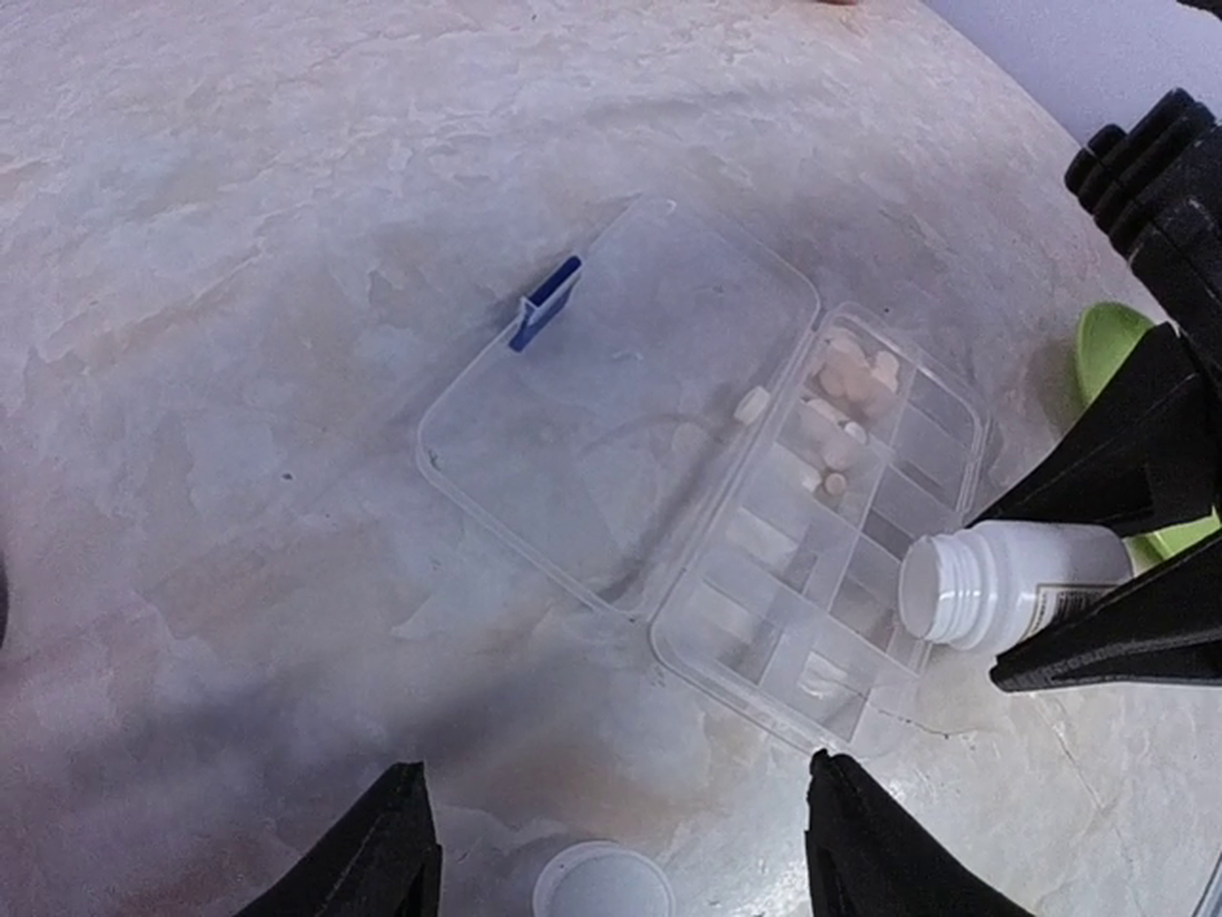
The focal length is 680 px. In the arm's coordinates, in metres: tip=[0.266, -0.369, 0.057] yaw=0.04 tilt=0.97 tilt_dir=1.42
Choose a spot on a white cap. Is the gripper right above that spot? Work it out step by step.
White cap: pixel (596, 879)
Going straight down, the gripper lands at: (562, 792)
Error right in the picture: about 0.007 m
Error up in the picture: about -0.020 m
Picture right, in the arm's axes = (cos(yaw), sin(yaw)) = (cos(0.04), sin(0.04)) = (0.999, 0.040)
Picture up, in the arm's axes = (-sin(yaw), cos(yaw)) = (-0.040, 0.999)
Move = error right * picture right + error up * picture up = 0.007 * (0.999, 0.040) + (-0.020) * (-0.040, 0.999) = (0.008, -0.020) m
New position = tip + move = (0.266, -0.369) + (0.008, -0.020) = (0.274, -0.389) m
Length of the move = sqrt(0.008^2 + (-0.020)^2) = 0.022 m
Lined up (within 0.02 m)? 0.022 >= 0.02, so no
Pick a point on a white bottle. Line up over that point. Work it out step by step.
White bottle: pixel (990, 583)
Going straight down, the gripper lands at: (562, 792)
Error right in the picture: about 0.085 m
Error up in the picture: about 0.036 m
Picture right, in the arm's axes = (cos(yaw), sin(yaw)) = (cos(0.04), sin(0.04)) = (0.999, 0.040)
Picture up, in the arm's axes = (-sin(yaw), cos(yaw)) = (-0.040, 0.999)
Move = error right * picture right + error up * picture up = 0.085 * (0.999, 0.040) + 0.036 * (-0.040, 0.999) = (0.083, 0.039) m
New position = tip + move = (0.266, -0.369) + (0.083, 0.039) = (0.349, -0.330) m
Length of the move = sqrt(0.083^2 + 0.039^2) = 0.092 m
Lined up to begin with (within 0.02 m)? 0.092 >= 0.02, so no
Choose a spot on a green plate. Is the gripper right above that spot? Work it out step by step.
Green plate: pixel (1110, 329)
Going straight down, the gripper lands at: (562, 792)
Error right in the picture: about 0.259 m
Error up in the picture: about 0.173 m
Picture right, in the arm's axes = (cos(yaw), sin(yaw)) = (cos(0.04), sin(0.04)) = (0.999, 0.040)
Picture up, in the arm's axes = (-sin(yaw), cos(yaw)) = (-0.040, 0.999)
Move = error right * picture right + error up * picture up = 0.259 * (0.999, 0.040) + 0.173 * (-0.040, 0.999) = (0.252, 0.183) m
New position = tip + move = (0.266, -0.369) + (0.252, 0.183) = (0.518, -0.186) m
Length of the move = sqrt(0.252^2 + 0.183^2) = 0.311 m
Lined up (within 0.02 m)? 0.311 >= 0.02, so no
